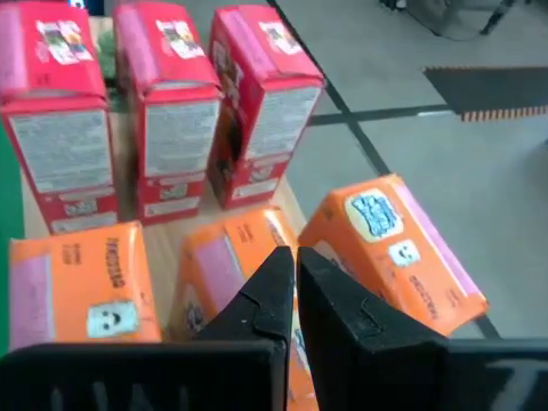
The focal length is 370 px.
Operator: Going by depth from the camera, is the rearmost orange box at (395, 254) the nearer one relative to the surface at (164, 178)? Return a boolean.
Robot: True
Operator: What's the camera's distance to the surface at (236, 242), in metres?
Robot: 0.131 metres
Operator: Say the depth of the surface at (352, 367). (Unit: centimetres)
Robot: 6.3 centimetres
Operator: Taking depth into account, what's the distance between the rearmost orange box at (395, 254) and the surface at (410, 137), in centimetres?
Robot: 195.6 centimetres
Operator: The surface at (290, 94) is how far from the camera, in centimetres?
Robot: 20.4 centimetres
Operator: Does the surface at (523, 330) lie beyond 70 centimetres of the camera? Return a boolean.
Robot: True
